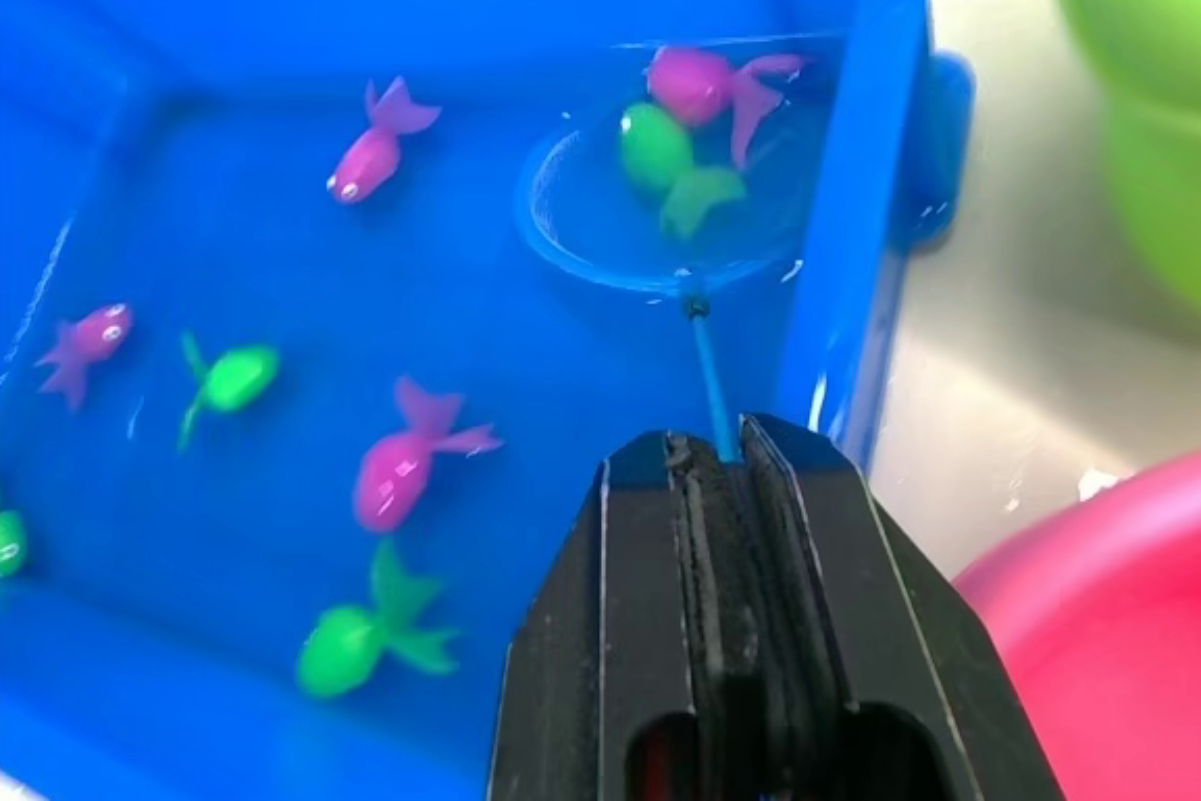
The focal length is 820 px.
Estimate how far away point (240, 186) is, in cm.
26.4
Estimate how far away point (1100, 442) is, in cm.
16.5
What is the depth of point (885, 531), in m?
0.067
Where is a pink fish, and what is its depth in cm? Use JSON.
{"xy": [706, 80], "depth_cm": 19.2}
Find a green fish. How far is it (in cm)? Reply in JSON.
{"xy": [665, 152], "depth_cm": 19.1}
